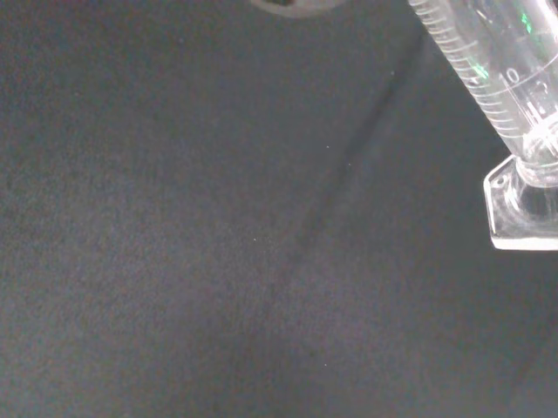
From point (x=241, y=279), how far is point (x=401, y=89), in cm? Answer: roughly 14.8 centimetres
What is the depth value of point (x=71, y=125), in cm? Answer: roughly 26.6 centimetres
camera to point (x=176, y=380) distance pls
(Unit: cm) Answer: roughly 32.1 centimetres
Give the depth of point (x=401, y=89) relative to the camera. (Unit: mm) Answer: roughly 318 millimetres
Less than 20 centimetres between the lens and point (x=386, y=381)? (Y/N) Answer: N
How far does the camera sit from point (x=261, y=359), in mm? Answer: roughly 337 millimetres
